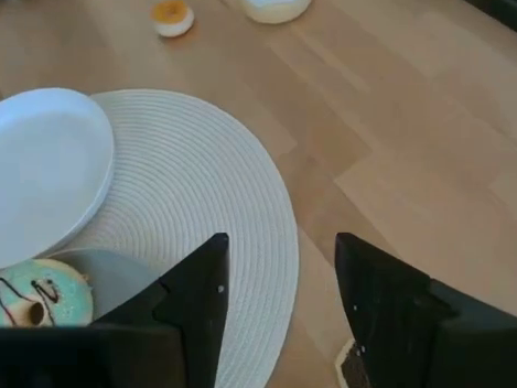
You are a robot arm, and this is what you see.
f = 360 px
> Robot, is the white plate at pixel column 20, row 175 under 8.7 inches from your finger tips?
No.
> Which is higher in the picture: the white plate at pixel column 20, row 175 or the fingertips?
The white plate at pixel column 20, row 175.
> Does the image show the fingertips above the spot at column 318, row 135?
No.
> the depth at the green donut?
About 10.6 inches.
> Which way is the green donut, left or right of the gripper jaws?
Left.
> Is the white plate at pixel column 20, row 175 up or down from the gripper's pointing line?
Down.
